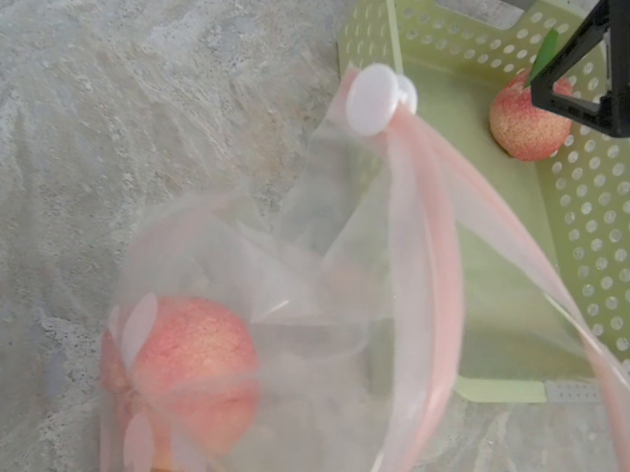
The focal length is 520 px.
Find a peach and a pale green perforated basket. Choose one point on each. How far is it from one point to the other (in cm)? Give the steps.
Peach: pixel (530, 132), depth ≈ 41.6 cm
Pale green perforated basket: pixel (577, 197), depth ≈ 42.9 cm
Difference in the image plane ≈ 6.4 cm
Depth difference = 42.9 − 41.6 = 1.3 cm
Total distance = √(difference in the image plane² + depth difference²) = √(6.4² + 1.3²) = 6.5 cm
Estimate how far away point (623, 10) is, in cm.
25.2
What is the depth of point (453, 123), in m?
0.44
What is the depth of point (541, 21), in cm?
41.9
